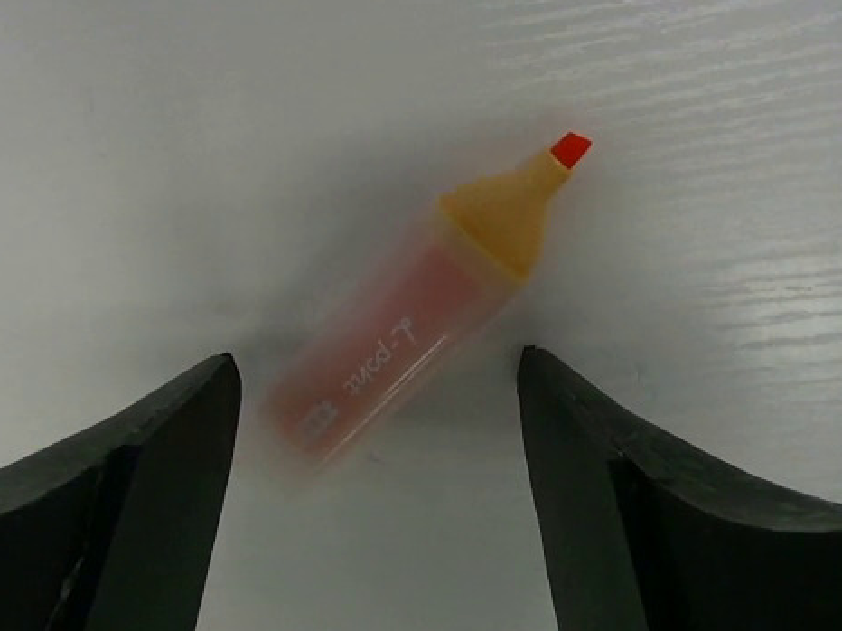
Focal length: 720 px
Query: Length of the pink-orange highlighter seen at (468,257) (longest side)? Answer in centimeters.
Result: 8.9
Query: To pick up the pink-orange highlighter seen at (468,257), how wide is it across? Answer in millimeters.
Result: 22
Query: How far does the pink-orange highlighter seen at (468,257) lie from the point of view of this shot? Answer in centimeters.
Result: 13.5
